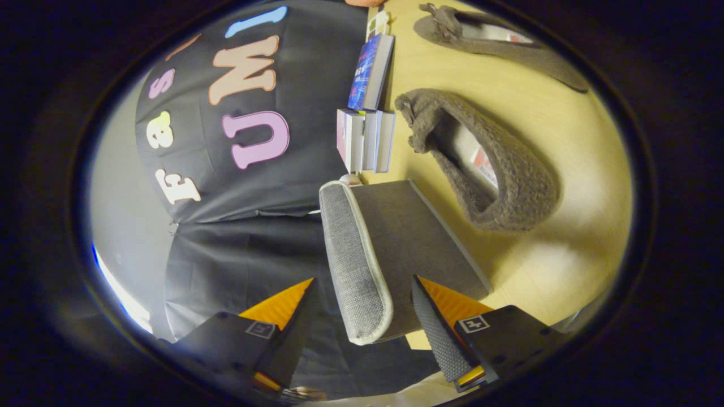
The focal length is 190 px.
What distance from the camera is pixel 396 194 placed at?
0.320 metres

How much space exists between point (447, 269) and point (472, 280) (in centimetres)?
3.8

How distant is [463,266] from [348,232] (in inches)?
6.09

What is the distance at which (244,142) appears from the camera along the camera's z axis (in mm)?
708

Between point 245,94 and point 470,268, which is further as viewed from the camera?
point 245,94

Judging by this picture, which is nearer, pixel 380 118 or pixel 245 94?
pixel 380 118

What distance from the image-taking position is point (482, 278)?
0.626 feet

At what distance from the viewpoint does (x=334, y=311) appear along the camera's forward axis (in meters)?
0.642

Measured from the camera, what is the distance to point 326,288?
2.381ft

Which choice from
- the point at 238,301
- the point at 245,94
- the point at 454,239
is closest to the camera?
the point at 454,239

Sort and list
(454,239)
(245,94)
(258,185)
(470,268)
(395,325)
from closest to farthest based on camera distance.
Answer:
(395,325) < (470,268) < (454,239) < (245,94) < (258,185)

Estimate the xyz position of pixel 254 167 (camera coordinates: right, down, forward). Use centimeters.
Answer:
(-59.8, -26.4, 83.0)

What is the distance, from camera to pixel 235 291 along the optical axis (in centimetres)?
64.1

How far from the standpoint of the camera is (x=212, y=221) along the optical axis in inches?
37.32

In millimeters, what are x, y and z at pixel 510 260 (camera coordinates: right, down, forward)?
(163, 65, 157)

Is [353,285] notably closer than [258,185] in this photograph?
Yes

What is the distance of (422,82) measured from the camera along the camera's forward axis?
0.239 m

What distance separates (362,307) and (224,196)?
3.819 feet

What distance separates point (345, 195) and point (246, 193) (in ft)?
3.202

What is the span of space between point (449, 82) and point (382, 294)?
0.311m

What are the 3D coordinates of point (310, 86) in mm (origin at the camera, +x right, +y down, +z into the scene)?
(-241, -609, 593)

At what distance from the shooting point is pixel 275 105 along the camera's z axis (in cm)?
61.9

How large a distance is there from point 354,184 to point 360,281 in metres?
0.534
